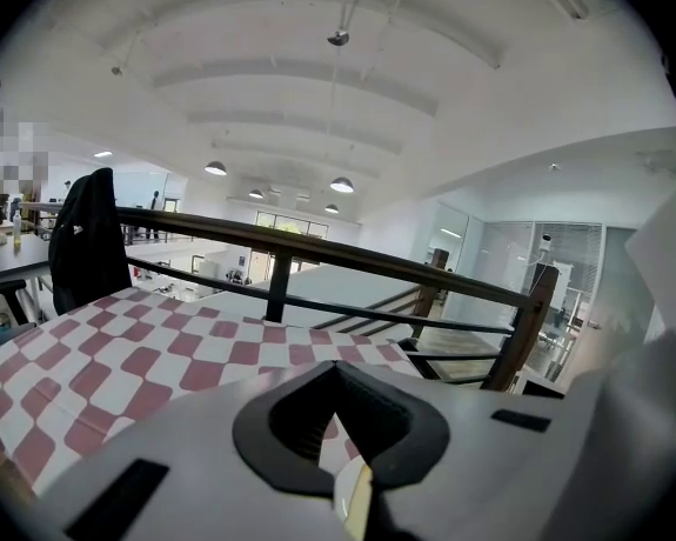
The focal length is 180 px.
**What margin of depth does point (223,169) have over point (287,316), in metres? Return JSON.**
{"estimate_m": 1.42}

**How far off is point (212,133) from whoever took this picture, in metres? Return JSON.**
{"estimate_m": 3.42}

**So is point (293,333) further from the camera than 0.7 meters, would you say? Return JSON.**
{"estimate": false}

**the camera and point (318,140) less than 2 meters apart? Return JSON.**
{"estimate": false}

**Would you say point (416,185) is behind point (172,338), depth-wise, from the camera's view? Return JSON.**
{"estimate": true}

